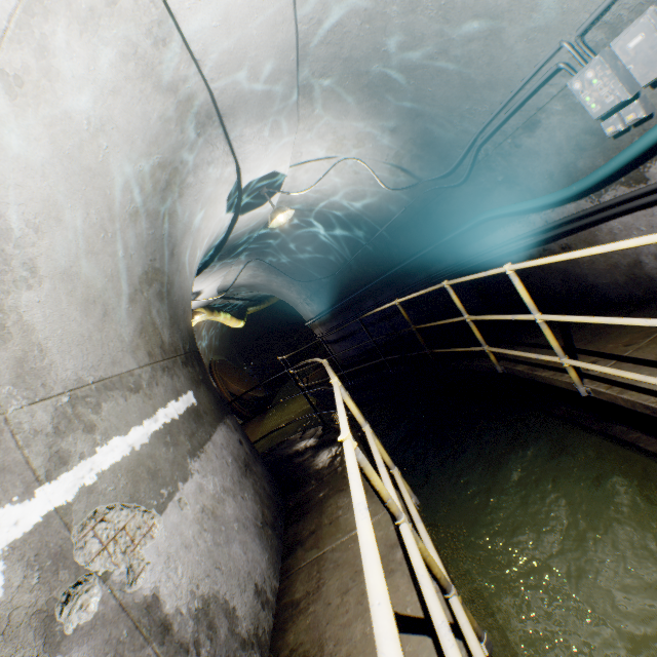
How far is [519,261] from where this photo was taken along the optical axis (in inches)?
182

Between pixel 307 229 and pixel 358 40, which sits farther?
pixel 307 229

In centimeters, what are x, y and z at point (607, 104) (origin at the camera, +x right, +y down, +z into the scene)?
(215, -173, 254)

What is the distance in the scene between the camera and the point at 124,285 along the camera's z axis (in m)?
2.71

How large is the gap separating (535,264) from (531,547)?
2.50 metres

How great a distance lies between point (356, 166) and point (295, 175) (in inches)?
38.6

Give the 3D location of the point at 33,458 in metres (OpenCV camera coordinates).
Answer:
(-1.44, 0.63, 1.60)

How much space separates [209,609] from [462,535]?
8.50 feet

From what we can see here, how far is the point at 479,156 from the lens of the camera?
4.08 meters

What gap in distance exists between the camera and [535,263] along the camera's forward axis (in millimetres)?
2434

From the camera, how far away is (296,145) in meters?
4.45

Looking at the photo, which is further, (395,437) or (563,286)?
(395,437)

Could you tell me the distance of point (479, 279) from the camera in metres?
5.50

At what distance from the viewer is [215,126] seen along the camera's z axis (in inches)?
125

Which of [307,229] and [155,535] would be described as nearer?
[155,535]

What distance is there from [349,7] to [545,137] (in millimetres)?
2202

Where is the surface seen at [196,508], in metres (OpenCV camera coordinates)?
(-1.01, 1.38, 2.51)

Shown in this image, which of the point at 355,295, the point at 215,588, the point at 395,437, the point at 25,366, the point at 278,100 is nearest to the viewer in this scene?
the point at 25,366

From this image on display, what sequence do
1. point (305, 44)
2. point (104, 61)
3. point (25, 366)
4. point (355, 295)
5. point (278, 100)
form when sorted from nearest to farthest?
1. point (25, 366)
2. point (104, 61)
3. point (305, 44)
4. point (278, 100)
5. point (355, 295)

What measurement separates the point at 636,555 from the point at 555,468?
1104 mm

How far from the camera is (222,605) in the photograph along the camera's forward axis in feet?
7.23

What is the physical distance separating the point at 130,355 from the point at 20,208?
1.25 metres

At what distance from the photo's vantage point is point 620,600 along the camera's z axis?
2.27m
